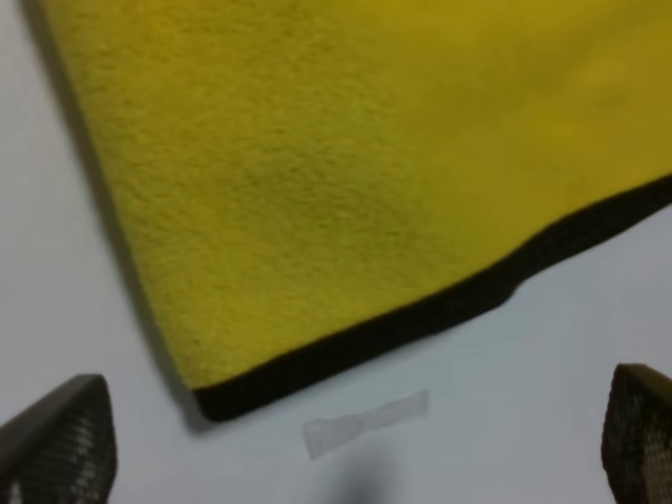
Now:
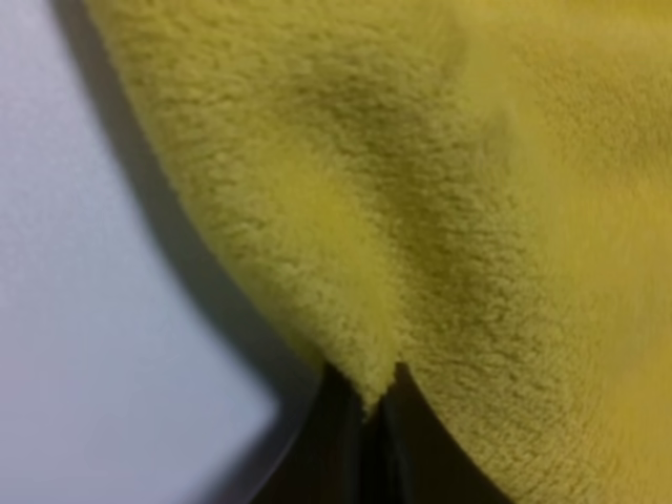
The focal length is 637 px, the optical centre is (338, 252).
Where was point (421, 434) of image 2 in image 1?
on the gripper
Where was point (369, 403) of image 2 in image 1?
moved
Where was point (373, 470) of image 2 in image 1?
on the gripper
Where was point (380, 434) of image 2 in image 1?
on the gripper
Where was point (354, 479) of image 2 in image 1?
on the gripper
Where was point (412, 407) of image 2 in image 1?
on the gripper
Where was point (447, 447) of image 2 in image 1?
on the gripper
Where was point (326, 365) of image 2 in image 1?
on the gripper
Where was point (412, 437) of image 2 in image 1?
on the gripper
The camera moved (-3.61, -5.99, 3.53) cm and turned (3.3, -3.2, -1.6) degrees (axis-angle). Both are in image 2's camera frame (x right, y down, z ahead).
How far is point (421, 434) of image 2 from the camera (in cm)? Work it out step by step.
In image 1: it moves with the camera, so can't triangulate
Estimated depth ≈ 9.2 cm
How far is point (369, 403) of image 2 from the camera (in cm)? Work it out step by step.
In image 1: it moved, so can't triangulate
Estimated depth ≈ 10.1 cm
